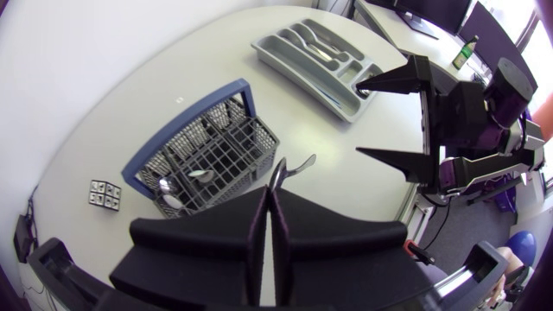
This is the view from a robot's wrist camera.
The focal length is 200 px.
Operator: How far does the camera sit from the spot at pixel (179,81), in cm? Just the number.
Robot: 51.8
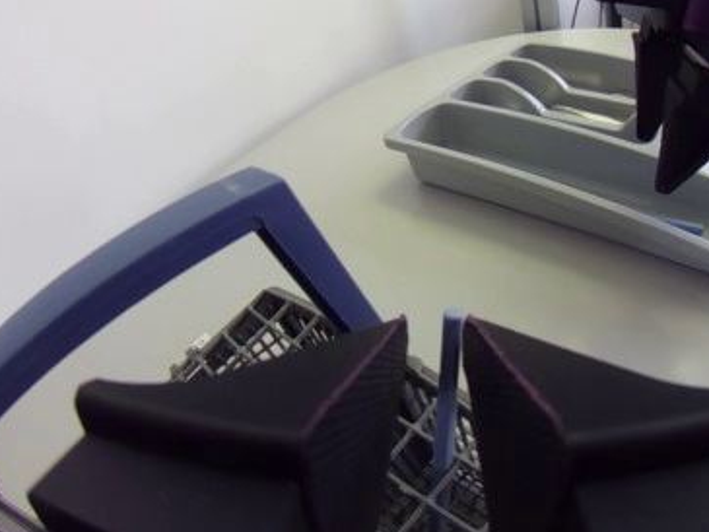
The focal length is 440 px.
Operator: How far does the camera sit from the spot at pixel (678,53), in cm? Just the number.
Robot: 17.0
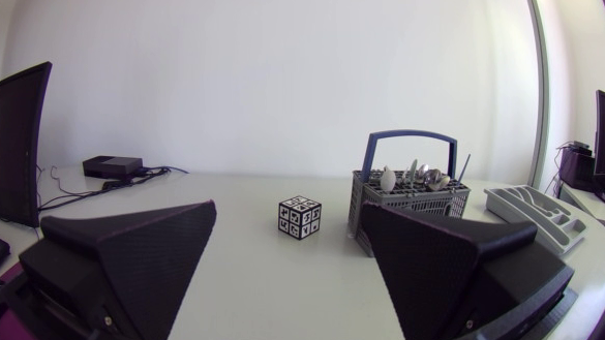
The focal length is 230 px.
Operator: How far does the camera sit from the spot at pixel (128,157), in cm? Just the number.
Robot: 69.8
